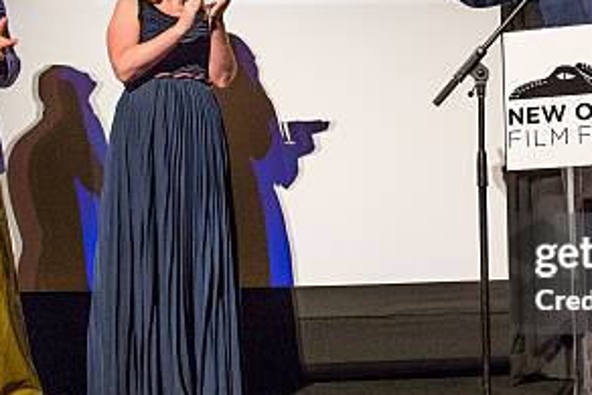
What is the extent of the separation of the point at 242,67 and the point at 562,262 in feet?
4.89

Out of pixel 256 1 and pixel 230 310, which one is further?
pixel 256 1

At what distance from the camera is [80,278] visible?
418 cm

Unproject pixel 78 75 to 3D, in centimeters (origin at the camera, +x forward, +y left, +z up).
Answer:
(418, 87, 49)

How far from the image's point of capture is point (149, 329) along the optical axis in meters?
3.37

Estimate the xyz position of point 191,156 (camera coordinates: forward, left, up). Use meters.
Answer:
(3.41, 0.34, 0.13)

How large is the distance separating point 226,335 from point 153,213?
0.46 metres

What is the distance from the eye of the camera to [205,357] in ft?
11.2

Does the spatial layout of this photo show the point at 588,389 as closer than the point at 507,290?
Yes

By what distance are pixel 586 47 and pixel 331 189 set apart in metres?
1.91

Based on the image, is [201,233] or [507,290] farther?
[507,290]

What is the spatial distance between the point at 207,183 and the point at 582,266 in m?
1.38

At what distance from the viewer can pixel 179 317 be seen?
3.36m

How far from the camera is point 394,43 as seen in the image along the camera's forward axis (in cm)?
409

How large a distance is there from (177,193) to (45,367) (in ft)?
3.97

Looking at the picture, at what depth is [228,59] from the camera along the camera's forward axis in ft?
11.5

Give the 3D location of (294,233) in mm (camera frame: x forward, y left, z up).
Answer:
(4147, 2, -145)

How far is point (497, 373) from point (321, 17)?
161cm

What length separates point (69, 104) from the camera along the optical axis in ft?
13.7

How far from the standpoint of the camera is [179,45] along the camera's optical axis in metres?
3.41

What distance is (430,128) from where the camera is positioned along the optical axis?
4097mm
